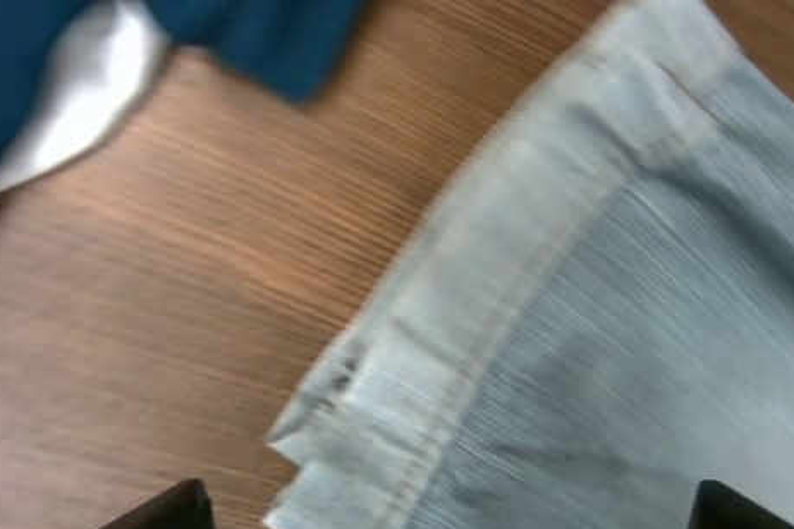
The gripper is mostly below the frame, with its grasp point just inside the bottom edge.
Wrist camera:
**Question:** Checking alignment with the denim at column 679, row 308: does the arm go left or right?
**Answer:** right

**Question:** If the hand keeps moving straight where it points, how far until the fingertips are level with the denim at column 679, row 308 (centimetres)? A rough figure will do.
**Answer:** 12 cm

